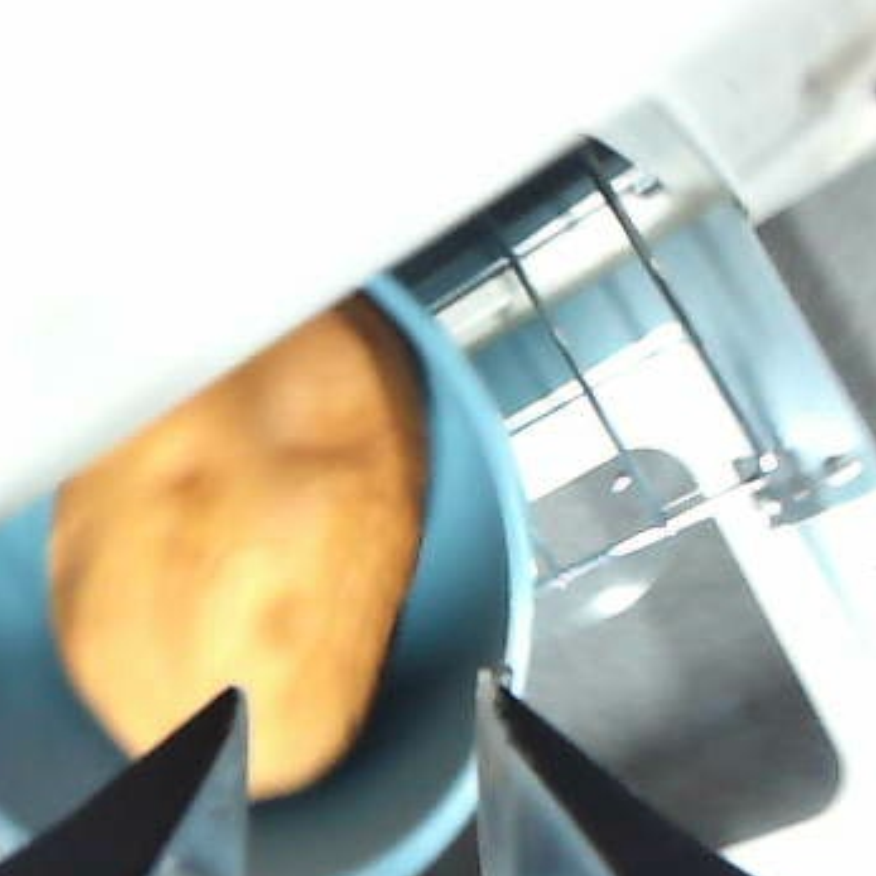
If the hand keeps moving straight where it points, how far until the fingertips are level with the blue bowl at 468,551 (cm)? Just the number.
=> 5.5
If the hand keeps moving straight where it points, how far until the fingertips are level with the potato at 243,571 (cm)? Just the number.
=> 4.0
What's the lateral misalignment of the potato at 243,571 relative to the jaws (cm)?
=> left: 2.0
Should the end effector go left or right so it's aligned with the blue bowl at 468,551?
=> right
